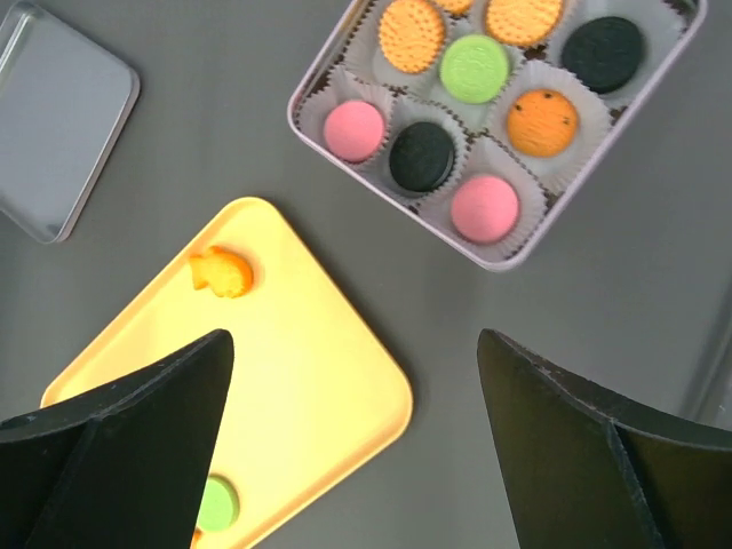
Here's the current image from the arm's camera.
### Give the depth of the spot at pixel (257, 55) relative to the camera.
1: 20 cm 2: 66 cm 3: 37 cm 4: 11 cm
3

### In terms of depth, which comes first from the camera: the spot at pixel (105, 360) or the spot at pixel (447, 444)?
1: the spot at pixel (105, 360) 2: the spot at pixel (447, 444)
2

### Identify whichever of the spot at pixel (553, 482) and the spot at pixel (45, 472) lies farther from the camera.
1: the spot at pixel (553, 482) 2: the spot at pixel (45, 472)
1

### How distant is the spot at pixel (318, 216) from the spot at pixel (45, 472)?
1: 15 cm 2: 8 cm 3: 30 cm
3

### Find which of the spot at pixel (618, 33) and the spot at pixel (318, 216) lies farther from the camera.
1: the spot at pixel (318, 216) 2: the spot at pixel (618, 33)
1

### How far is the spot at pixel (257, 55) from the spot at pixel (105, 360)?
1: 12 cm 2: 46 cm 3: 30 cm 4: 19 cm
3

